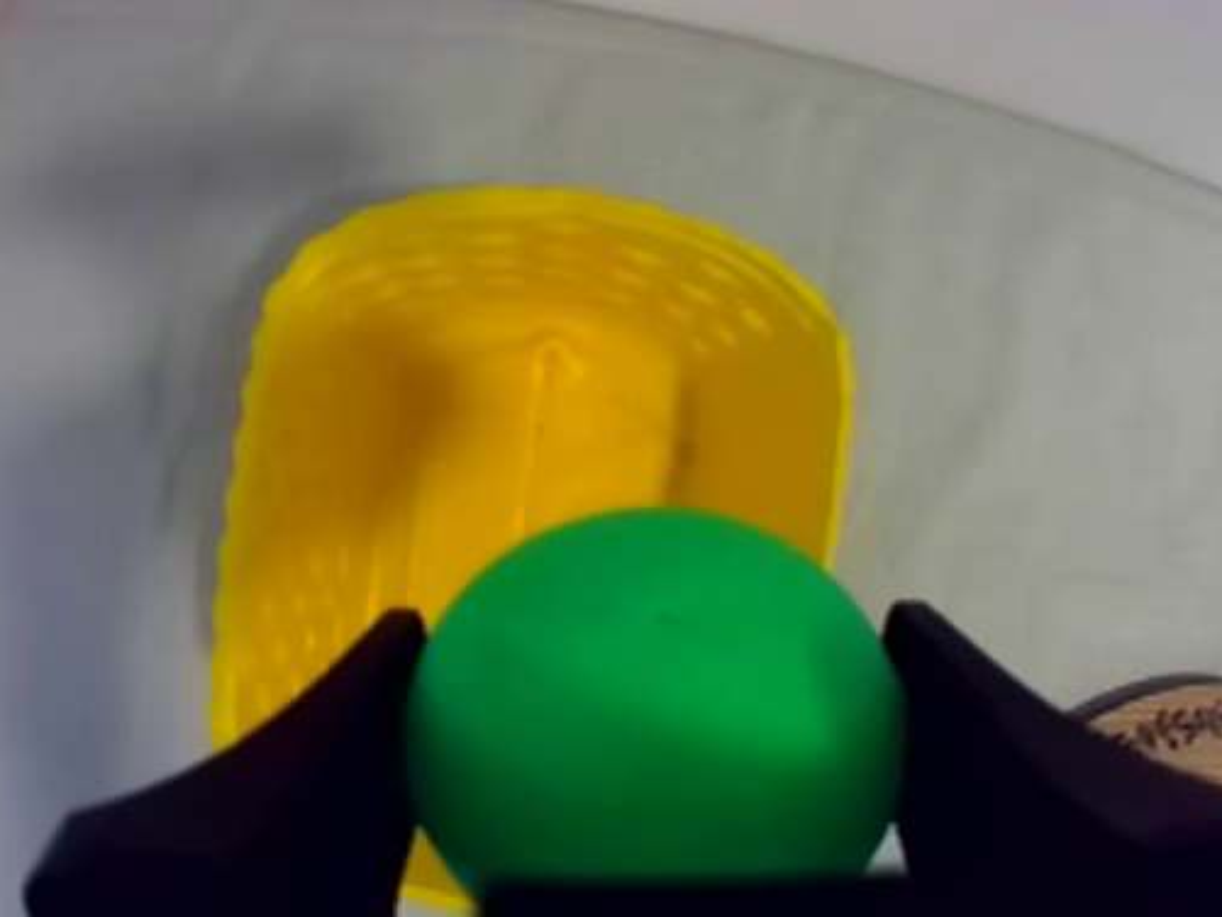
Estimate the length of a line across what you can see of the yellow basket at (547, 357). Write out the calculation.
Physical size ~ 19.4 cm
Edge pixels: (228, 497), (827, 313)
Size in pixels = sqrt((827 - 228)**2 + (497 - 313)**2) = 627 px
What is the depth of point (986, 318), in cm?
41.4
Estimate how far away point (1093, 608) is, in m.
0.412
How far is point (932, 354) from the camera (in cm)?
41.2
